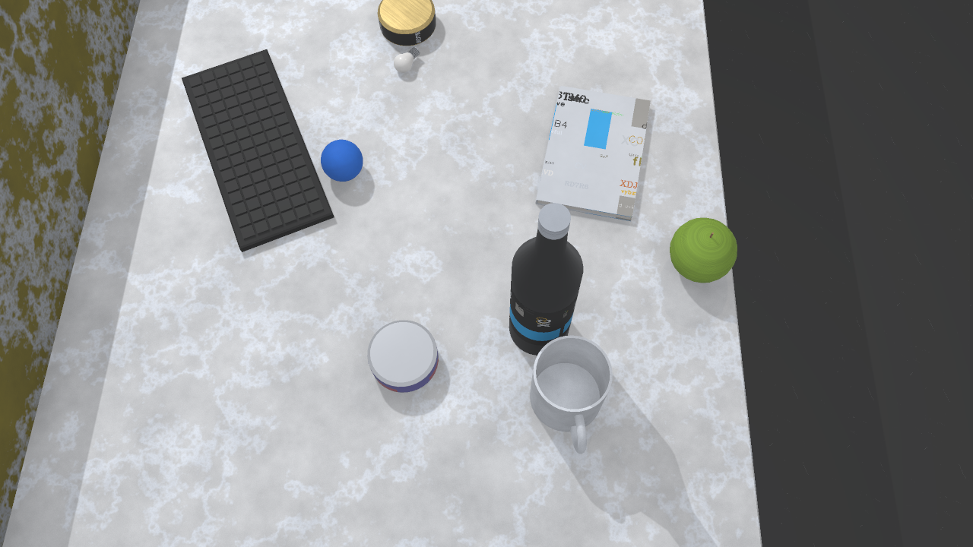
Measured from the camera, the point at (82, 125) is 1079 mm away.
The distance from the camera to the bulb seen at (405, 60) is 1159 mm.
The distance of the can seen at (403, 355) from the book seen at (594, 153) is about 391 mm.
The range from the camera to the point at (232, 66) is 1168 mm.
